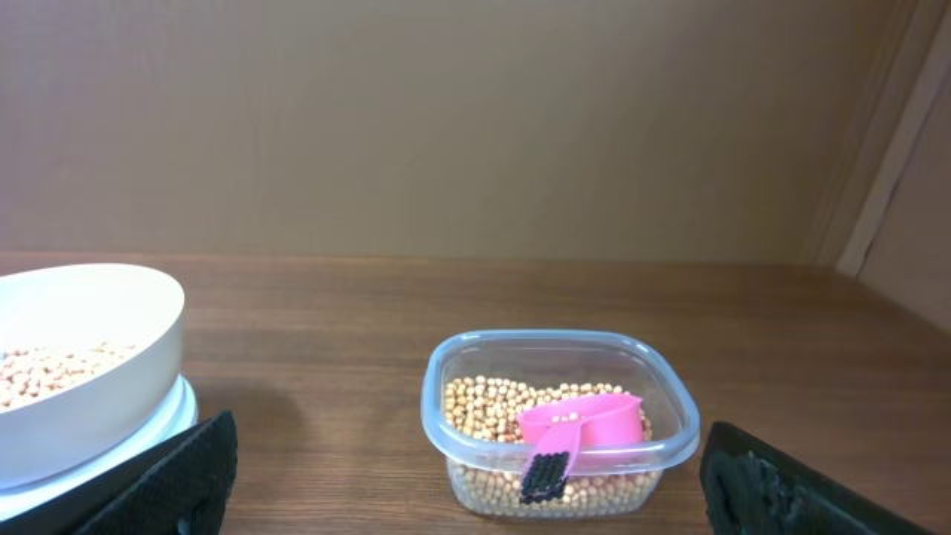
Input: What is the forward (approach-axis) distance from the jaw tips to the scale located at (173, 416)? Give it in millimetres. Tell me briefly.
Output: Around 170 mm forward.
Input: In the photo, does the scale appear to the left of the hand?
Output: yes
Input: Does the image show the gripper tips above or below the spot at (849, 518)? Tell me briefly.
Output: In the image, the gripper tips are above the spot at (849, 518).
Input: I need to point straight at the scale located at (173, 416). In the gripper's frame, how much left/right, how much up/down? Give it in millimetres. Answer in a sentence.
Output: You'd move 196 mm left and 148 mm down.
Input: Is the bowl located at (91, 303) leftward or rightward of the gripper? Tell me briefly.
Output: Going by the photo, left.
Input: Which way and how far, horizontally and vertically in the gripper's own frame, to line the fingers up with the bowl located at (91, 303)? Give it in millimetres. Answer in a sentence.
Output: Move the gripper 278 mm left and 98 mm down.
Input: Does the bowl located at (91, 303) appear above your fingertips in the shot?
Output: Yes.
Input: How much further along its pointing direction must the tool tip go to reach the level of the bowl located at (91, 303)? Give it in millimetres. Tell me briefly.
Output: The bowl located at (91, 303): 231 mm.
